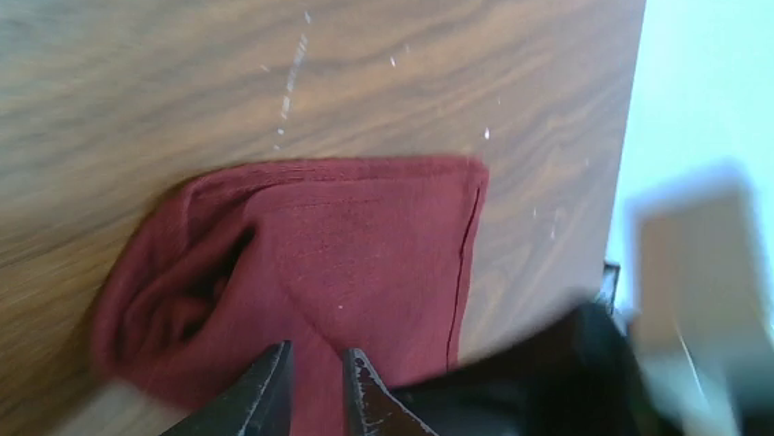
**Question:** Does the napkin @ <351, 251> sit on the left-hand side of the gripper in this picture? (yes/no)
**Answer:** no

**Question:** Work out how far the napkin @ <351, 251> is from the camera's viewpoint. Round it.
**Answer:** 9in

